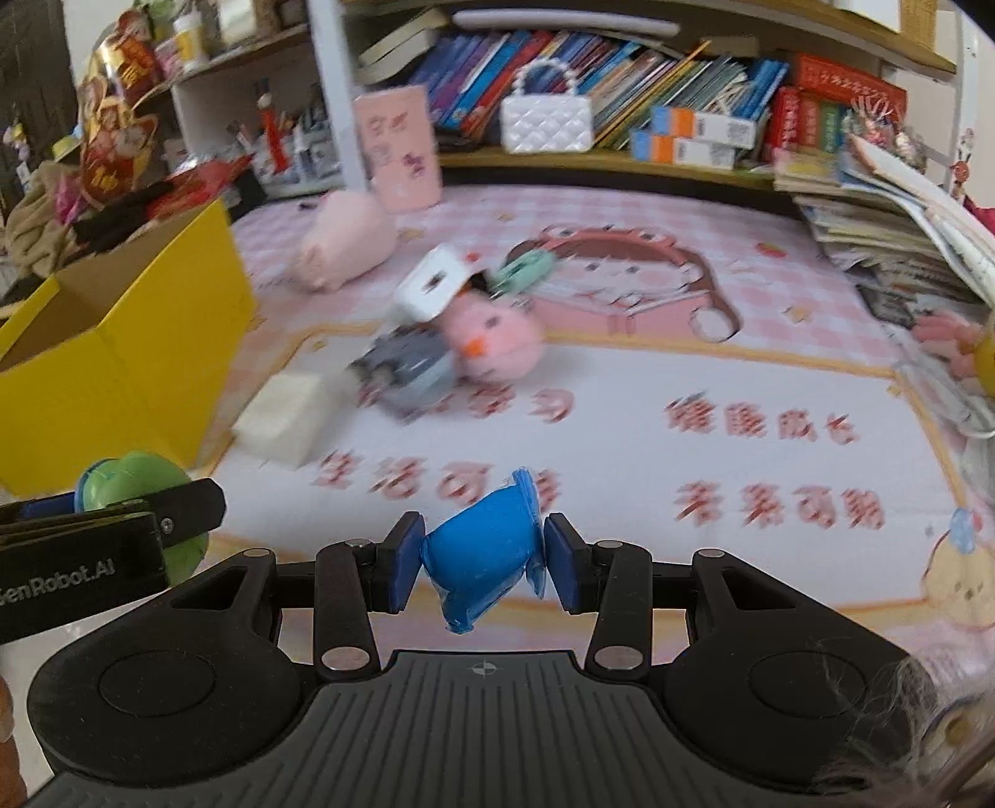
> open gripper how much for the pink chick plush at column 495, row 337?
Measured across, the pink chick plush at column 495, row 337 comes to 4.7 cm.
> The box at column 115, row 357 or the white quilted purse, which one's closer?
Of the white quilted purse and the box at column 115, row 357, the shallower in depth is the box.
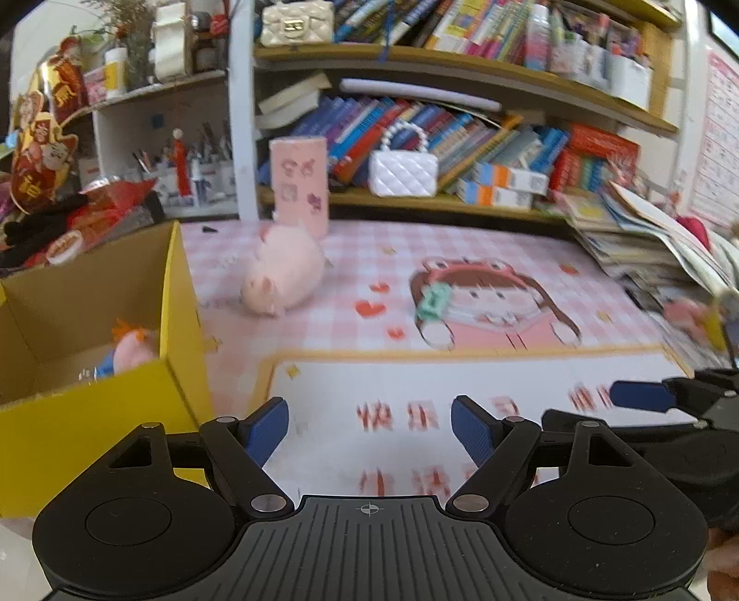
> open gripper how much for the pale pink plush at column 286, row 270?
Measured across, the pale pink plush at column 286, row 270 comes to 7.6 cm.
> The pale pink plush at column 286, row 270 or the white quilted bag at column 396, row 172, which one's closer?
Of the white quilted bag at column 396, row 172 and the pale pink plush at column 286, row 270, the shallower in depth is the pale pink plush.
